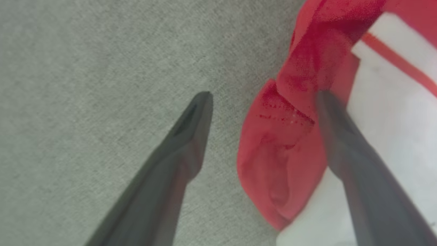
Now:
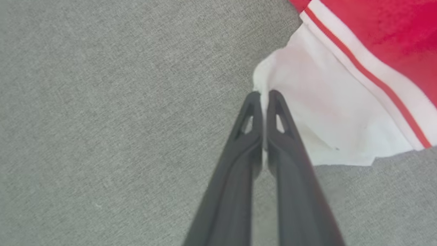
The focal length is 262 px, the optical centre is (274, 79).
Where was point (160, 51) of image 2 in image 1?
[98, 120]
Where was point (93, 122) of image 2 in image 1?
[49, 198]
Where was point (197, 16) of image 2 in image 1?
[134, 74]
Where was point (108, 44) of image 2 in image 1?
[34, 112]
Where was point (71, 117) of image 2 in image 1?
[25, 192]
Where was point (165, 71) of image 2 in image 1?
[112, 146]
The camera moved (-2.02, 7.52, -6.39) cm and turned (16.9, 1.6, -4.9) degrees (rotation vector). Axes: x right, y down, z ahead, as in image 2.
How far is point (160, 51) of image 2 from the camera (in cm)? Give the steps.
Match in image 1: (98, 120)
Lens distortion: small
With the camera's turn undone = (98, 120) rotated by (-16.9, -1.6, 4.9) degrees = (64, 189)
Parallax in y = 189 − 51 = 138 px
Pixels from centre = 189 − 79 = 110 px
Depth = (focal length × move down − pixels from centre × move ahead) / parallax = (262 × 7.52 − 110 × (-6.39)) / 138 = (1970.24 − (-702.9)) / 138 = 2673.14 / 138 = 19.4 cm
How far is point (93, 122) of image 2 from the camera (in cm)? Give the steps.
Match in image 1: (49, 198)
Lens distortion: too large to triangulate
Depth by eye ≈ 19.4 cm
